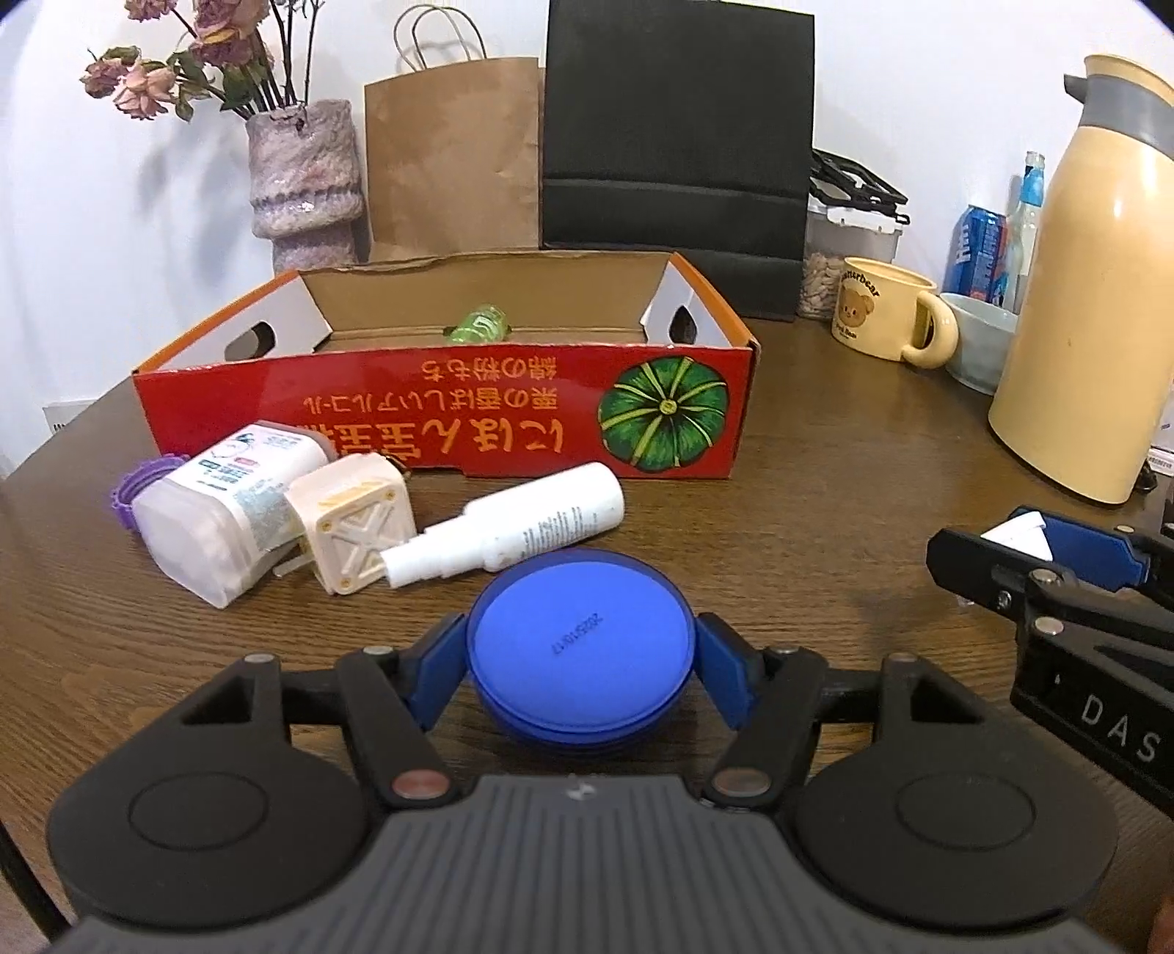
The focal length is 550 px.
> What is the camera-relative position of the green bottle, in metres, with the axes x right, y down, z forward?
(-0.068, -0.117, 0.374)
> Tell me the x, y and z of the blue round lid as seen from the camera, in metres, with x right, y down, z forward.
(-0.001, 0.040, 0.142)
